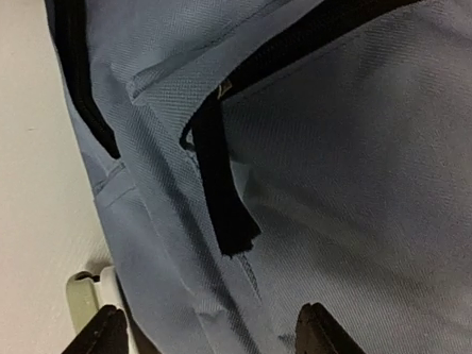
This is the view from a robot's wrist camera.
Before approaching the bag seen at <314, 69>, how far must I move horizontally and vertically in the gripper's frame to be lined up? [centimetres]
right: 3.5cm, up: 5.1cm
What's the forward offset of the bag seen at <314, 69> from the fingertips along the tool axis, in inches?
approximately 2.7in
